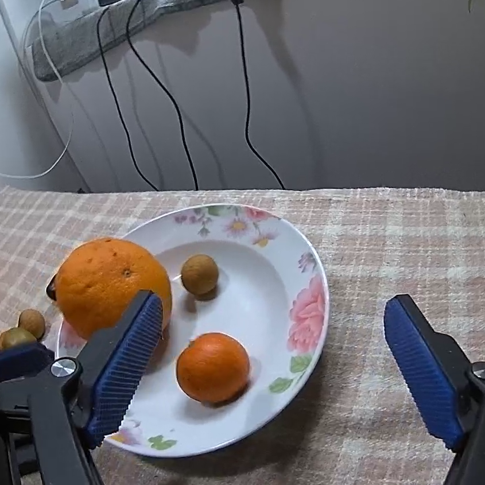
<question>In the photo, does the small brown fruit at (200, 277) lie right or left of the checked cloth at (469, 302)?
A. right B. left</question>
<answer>B</answer>
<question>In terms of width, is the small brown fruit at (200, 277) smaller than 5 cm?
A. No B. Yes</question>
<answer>B</answer>
